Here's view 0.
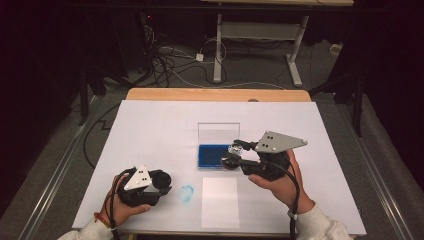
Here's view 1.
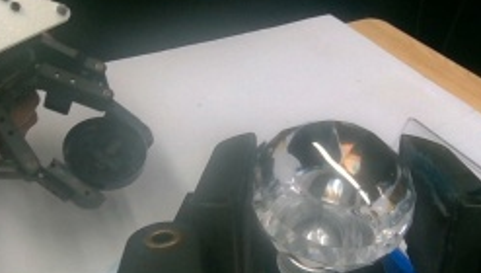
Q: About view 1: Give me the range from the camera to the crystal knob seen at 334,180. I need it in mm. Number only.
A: 82
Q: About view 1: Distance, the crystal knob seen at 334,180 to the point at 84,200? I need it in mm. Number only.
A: 245
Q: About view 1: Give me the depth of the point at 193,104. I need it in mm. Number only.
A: 460
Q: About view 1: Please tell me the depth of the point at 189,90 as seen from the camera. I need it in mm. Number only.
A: 482
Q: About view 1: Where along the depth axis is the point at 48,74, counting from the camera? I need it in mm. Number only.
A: 318
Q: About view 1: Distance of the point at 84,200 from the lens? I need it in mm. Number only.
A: 292
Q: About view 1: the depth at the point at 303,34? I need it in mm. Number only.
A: 593
